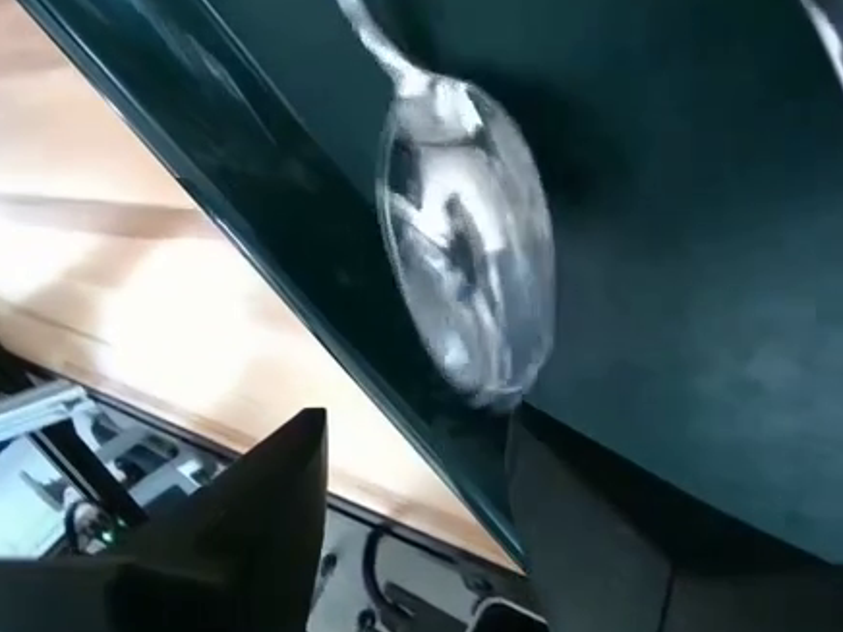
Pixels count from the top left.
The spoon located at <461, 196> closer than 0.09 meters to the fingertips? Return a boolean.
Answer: true
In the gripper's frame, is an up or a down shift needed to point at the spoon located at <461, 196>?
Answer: up
